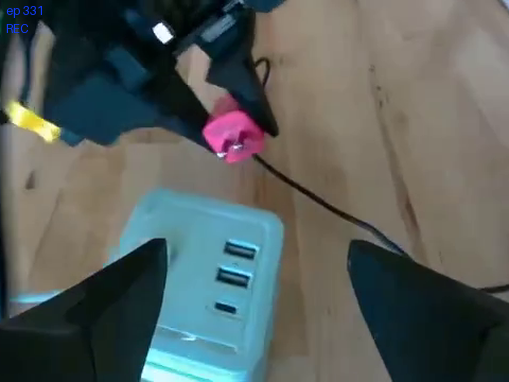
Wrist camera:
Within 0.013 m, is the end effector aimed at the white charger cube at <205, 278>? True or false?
False

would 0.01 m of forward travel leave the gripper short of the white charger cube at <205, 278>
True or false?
True

